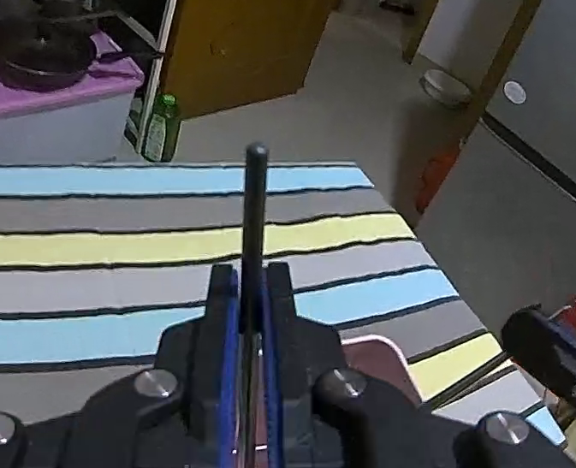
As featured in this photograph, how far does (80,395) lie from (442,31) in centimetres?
308.7

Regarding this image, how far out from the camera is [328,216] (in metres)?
0.612

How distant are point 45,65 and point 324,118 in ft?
4.348

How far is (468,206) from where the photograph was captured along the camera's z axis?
1.330 metres

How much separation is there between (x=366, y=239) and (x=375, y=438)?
0.532m

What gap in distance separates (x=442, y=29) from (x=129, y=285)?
2977 mm

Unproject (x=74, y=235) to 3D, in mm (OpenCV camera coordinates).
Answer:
(-199, 6, 466)

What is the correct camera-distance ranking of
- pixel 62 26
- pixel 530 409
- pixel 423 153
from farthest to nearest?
pixel 423 153 > pixel 62 26 > pixel 530 409

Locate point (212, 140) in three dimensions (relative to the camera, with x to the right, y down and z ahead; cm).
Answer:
(-26.9, -33.2, 185.1)

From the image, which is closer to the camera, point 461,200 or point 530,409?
point 530,409

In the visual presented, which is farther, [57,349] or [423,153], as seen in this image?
[423,153]

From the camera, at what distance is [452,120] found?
8.835 ft

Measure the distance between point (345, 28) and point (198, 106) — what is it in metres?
1.726

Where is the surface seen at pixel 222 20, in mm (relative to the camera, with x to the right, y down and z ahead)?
(-216, -709, 1642)

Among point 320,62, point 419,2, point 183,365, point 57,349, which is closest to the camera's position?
point 183,365

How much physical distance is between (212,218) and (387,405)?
0.482 m

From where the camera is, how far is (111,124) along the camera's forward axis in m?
1.430

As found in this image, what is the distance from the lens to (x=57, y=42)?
1.212 m

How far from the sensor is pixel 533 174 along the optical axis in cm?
117.7

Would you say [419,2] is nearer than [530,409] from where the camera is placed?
No

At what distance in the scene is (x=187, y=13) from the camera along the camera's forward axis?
4.929 ft

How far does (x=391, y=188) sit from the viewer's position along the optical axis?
2.016 m

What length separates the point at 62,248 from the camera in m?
0.450
